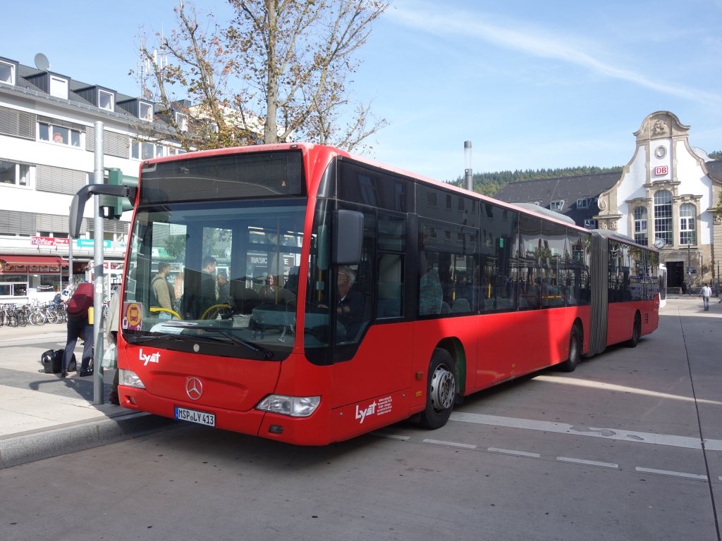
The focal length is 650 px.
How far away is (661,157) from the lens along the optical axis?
7244 cm

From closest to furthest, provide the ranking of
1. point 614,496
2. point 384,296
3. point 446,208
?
point 614,496
point 384,296
point 446,208

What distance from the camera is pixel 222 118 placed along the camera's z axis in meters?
13.0

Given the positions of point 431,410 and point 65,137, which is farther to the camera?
point 65,137

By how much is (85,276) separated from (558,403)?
3321 cm

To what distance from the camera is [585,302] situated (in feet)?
44.4

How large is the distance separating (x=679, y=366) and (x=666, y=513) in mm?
9669

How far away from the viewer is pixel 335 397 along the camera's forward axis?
5.58 m

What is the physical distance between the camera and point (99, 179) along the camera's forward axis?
791 cm

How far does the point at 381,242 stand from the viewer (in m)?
6.34

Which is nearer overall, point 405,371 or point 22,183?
point 405,371

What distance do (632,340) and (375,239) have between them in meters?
13.5

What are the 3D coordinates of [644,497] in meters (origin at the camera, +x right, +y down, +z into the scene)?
(2.32, 1.86, 5.29)

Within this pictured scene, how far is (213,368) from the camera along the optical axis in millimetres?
5781

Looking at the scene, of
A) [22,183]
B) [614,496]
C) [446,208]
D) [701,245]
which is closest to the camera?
[614,496]

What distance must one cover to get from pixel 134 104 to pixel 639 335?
38451mm

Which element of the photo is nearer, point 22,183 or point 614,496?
point 614,496

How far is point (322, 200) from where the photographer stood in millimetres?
5555

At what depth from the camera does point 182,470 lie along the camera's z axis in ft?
19.3

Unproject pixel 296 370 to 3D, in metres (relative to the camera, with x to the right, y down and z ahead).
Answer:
(-0.54, 0.84, 5.37)

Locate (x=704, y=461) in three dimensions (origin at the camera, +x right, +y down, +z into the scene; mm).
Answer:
(3380, 1882, 6352)

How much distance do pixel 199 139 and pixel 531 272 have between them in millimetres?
7154

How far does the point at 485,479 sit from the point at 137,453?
342cm
